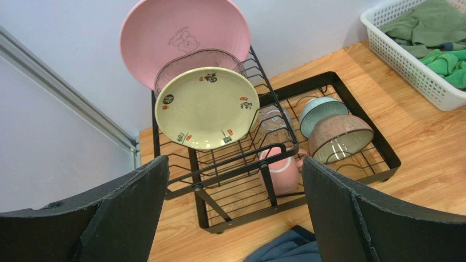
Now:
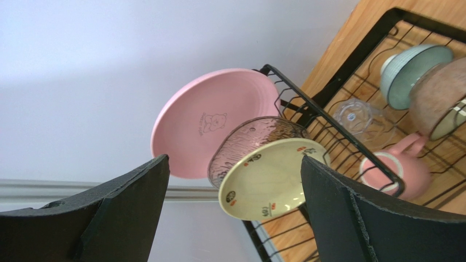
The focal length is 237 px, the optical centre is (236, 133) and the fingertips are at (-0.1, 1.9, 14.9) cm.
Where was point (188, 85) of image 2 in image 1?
out of view
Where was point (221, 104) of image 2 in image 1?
[203, 31]
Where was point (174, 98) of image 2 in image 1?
out of view
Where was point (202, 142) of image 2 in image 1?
[164, 51]
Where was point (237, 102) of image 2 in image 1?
[213, 40]
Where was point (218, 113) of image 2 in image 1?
[195, 37]
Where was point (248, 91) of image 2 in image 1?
[227, 37]
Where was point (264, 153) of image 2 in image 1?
[220, 79]
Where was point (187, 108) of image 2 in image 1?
[176, 10]
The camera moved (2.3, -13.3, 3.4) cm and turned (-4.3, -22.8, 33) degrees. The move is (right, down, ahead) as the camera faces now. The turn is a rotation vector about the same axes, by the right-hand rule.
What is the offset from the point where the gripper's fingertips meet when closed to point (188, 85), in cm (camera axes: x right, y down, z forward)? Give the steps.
In image 1: out of view, so can't triangulate
Depth by eye ~ 29.0 cm
Right of the camera = (x - centre x) * depth / focal length = (188 - 236) * 29.0 / 237 = -5.9 cm
Down from the camera = (y - centre y) * depth / focal length = (85 - 133) * 29.0 / 237 = -5.9 cm
Offset = (right, down, depth) - fingertips = (-5.9, -5.9, 29.0) - (-0.1, 1.9, 14.9) = (-5.8, -7.8, 14.1) cm
Between the fingers? no
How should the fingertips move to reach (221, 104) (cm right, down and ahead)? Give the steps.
In image 1: (203, 31)
Lens distortion: small
Without the rotation = (203, 31) rotated by (4.3, 22.8, -33) degrees = (237, 21)
Shift in y = 21 - 104 = -83 px
Pixels from centre = 21 - 133 = -112 px
Depth = (focal length * move down - pixels from centre * move ahead) / shift = (237 * (-13.3) - (-112) * 3.4) / (-83) = (-3152.1 - (-380.8)) / (-83) = -2771.3 / (-83) = 33.4 cm
Right of the camera = (x - centre x) * depth / focal length = (221 - 236) * 33.4 / 237 = -2.1 cm
Down from the camera = (y - centre y) * depth / focal length = (104 - 133) * 33.4 / 237 = -4.1 cm
Offset = (right, down, depth) - fingertips = (-2.1, -4.1, 33.4) - (-0.1, 1.9, 14.9) = (-2.0, -6.0, 18.5) cm
Between the fingers? no
